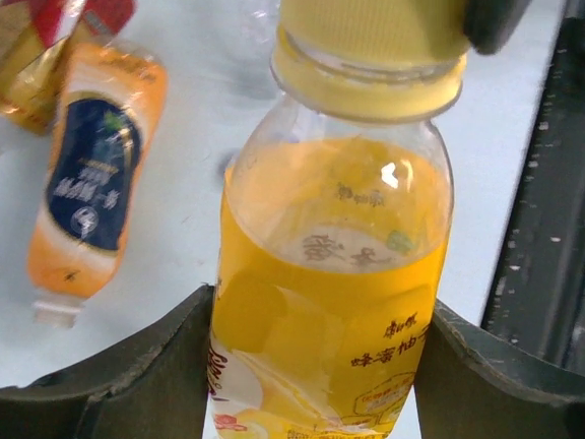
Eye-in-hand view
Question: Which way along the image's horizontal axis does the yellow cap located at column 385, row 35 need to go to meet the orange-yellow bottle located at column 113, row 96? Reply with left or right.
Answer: Left

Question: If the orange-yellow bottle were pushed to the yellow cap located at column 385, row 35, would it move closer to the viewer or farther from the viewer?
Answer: Closer

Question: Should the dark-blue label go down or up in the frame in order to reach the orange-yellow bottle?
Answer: Up

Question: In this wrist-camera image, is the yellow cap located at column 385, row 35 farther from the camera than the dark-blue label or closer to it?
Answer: Closer

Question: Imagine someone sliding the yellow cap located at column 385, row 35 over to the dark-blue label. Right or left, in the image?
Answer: Left

